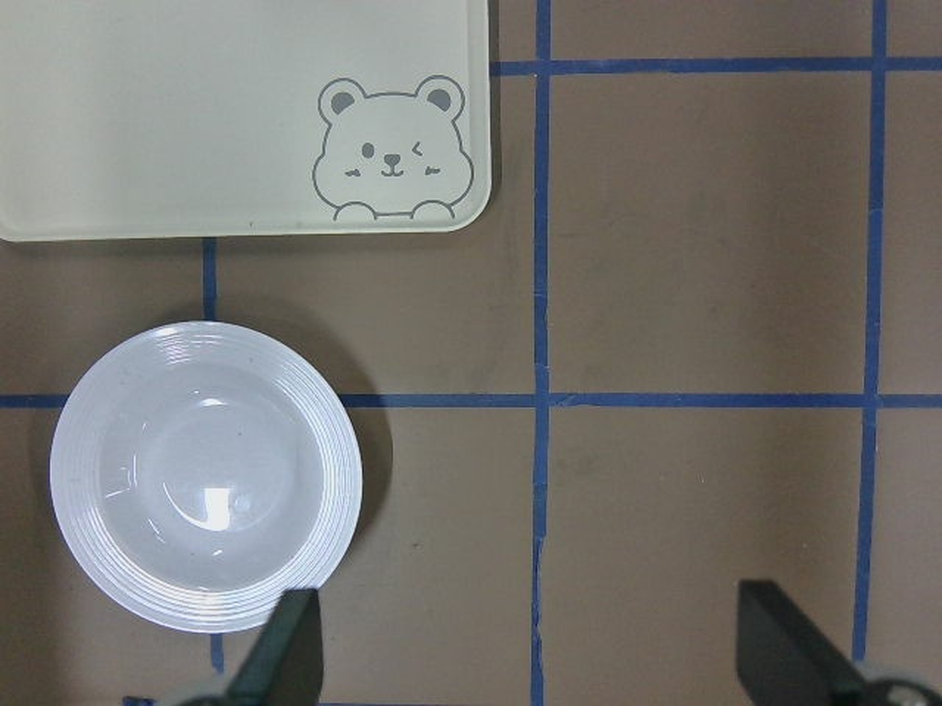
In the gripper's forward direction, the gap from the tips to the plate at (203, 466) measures 34.2 centimeters.
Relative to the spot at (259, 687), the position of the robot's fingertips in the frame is higher.
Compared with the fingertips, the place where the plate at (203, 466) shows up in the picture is higher.
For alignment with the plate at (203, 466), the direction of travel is left.
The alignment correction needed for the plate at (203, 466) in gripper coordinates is 21.3 centimeters left and 6.5 centimeters down.
